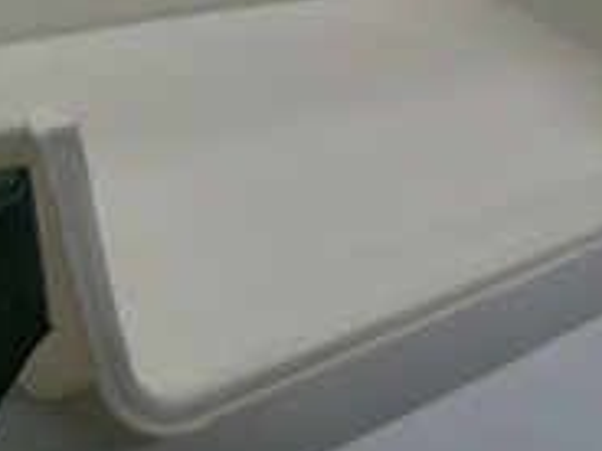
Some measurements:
Input: Need depth of the spot at [348, 184] from the camera.
Output: The depth is 233 millimetres.
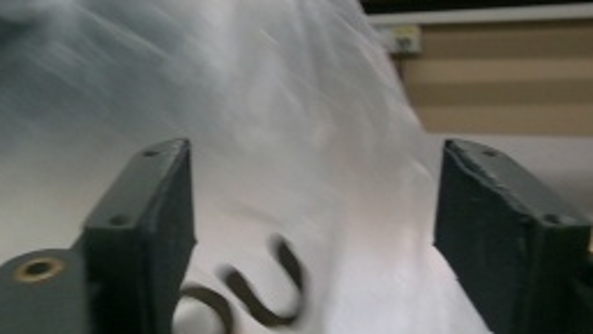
Input: Need depth of the spot at [554, 3] from the camera.
Output: The depth is 1135 millimetres.
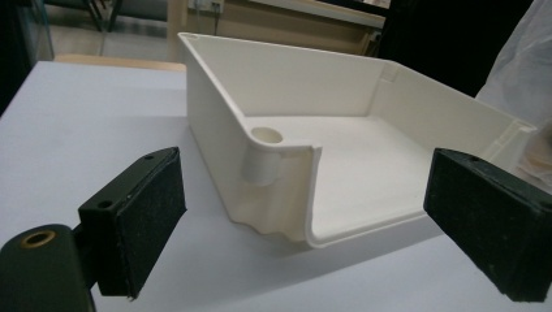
Input: Need depth of the spot at [277, 278] from the camera.
Output: The depth is 173 millimetres.
